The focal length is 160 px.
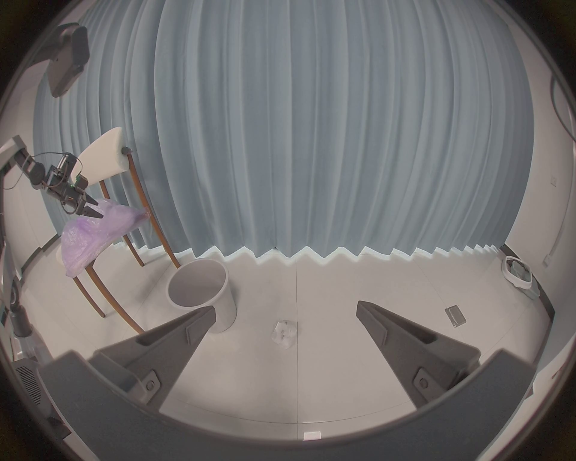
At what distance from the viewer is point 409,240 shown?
0.808 meters

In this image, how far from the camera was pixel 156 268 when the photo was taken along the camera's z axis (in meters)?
0.824

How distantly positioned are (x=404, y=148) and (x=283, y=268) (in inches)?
33.64

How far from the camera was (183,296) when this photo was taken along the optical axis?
512 mm

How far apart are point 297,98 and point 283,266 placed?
810 mm

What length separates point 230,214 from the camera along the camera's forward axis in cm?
79.7

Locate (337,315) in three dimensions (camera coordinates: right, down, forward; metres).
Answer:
(0.222, 0.375, 0.623)

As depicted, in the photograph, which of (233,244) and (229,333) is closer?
(229,333)

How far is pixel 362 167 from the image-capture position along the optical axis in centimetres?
61.8

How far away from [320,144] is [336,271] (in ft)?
2.150

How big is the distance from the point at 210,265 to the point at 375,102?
0.938 m

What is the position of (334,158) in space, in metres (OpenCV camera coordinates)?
(0.192, -0.297, 0.582)

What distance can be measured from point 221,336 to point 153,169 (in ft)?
2.803

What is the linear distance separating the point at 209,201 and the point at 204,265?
34.5cm

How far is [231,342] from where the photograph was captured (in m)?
0.517

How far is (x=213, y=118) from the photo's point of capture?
1.754 feet

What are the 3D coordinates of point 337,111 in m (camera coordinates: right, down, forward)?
(0.188, -0.452, 0.485)

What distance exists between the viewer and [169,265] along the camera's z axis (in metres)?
0.859

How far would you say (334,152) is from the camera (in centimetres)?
57.2

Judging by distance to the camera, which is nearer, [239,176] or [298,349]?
[298,349]
